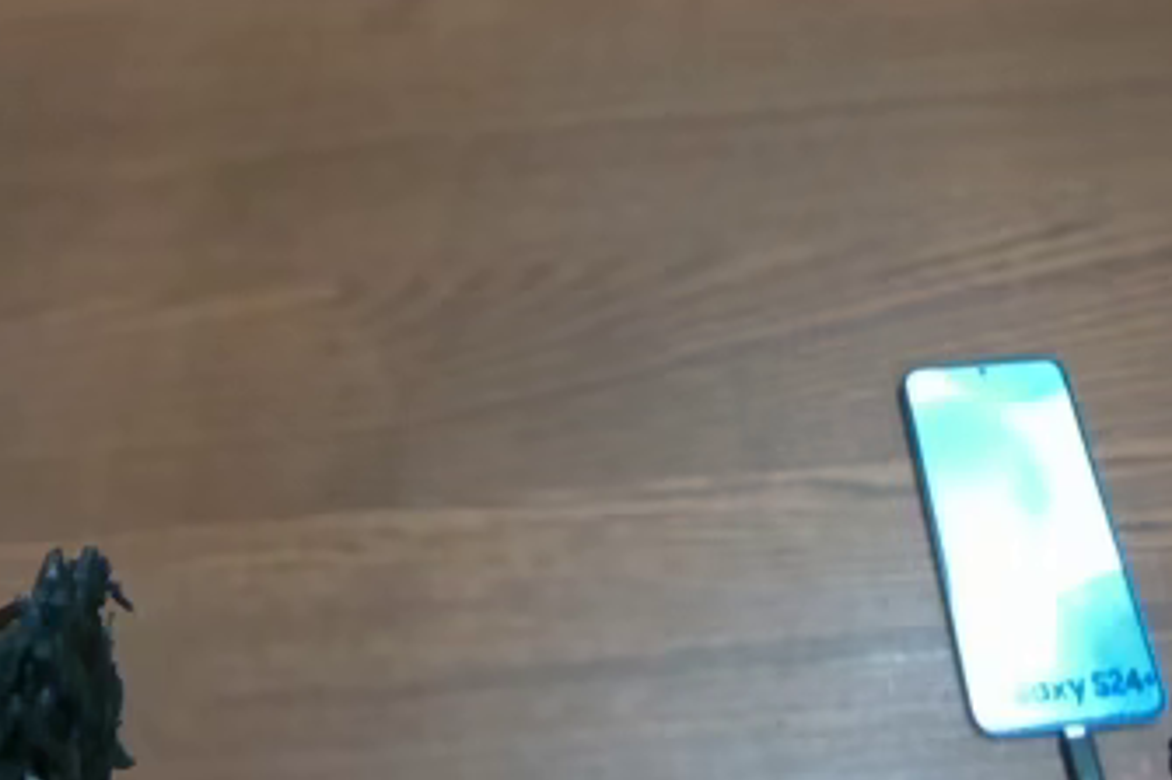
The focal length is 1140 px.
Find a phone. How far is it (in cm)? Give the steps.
Location: (1040, 599)
Endpoints: (994, 363), (1072, 726)
Apparent size = √((1072 - 994)² + (726 - 363)²) = 371 px
Actual size ≈ 15.5 cm
Depth = focal length · actual size / apparent size = 1140 · 15.5 / 371 = 47.6 cm
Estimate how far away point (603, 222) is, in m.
0.58
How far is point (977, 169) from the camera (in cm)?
59.5
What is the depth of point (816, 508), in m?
0.49
